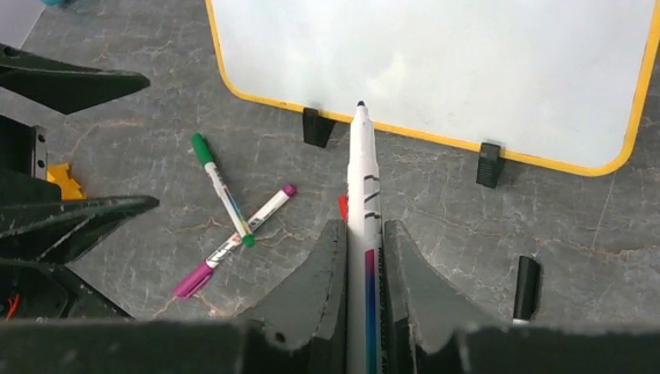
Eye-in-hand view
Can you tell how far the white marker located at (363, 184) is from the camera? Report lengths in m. 0.146 m.
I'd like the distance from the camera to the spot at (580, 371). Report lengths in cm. 3.1 cm.
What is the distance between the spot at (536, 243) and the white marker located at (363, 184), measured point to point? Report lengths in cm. 23.3 cm.
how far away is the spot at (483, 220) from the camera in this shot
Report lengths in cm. 35.5 cm.
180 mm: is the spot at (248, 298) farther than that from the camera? Yes.
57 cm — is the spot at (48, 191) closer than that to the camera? Yes.
